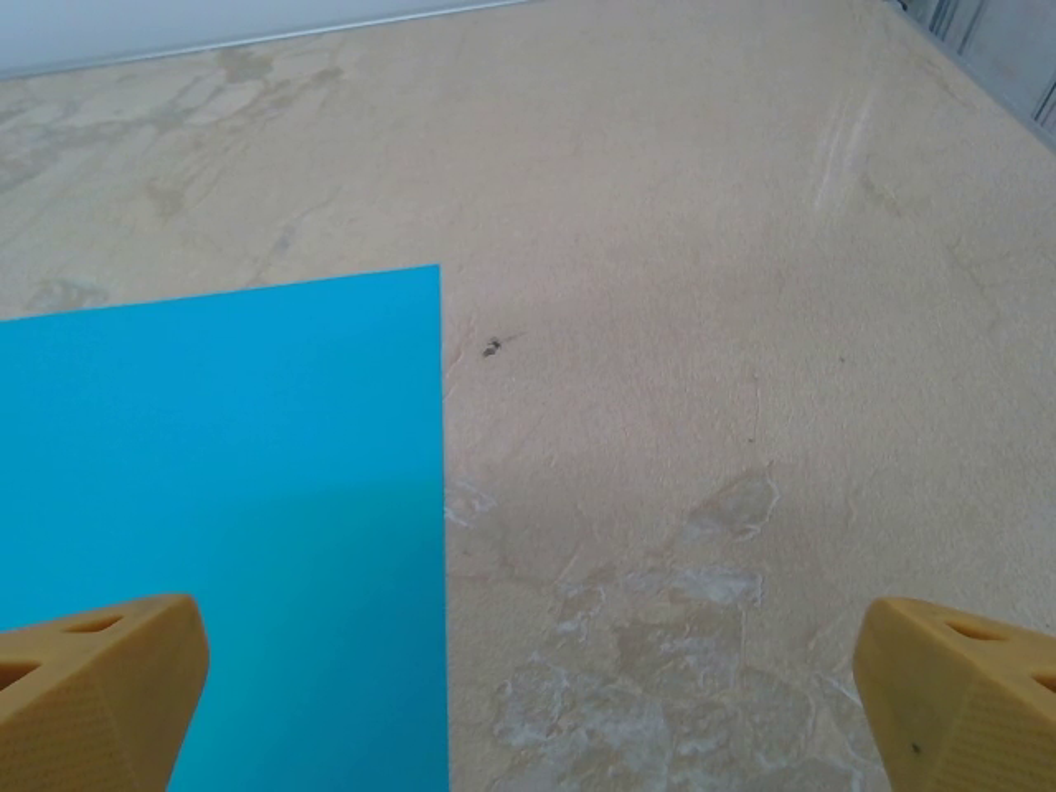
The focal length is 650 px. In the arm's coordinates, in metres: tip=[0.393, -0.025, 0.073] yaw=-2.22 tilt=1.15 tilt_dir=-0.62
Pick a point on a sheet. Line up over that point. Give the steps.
Sheet: pixel (215, 495)
Going straight down, the gripper lands at: (549, 723)
Gap right in the picture: about -0.093 m
Gap up in the picture: about 0.059 m
Picture right, in the arm's axes = (cos(yaw), sin(yaw)) = (cos(-2.22), sin(-2.22)) = (-0.605, -0.797)
Picture up, in the arm's axes = (-sin(yaw), cos(yaw)) = (0.797, -0.605)
Move = gap right * picture right + gap up * picture up = -0.093 * (-0.605, -0.797) + 0.059 * (0.797, -0.605) = (0.103, 0.038) m
Target = tip + move = (0.393, -0.025) + (0.103, 0.038) = (0.496, 0.013) m
Length of the move = sqrt(0.103^2 + 0.038^2) = 0.110 m
Lined up already (within 0.02 m)? 0.110 >= 0.02, so no
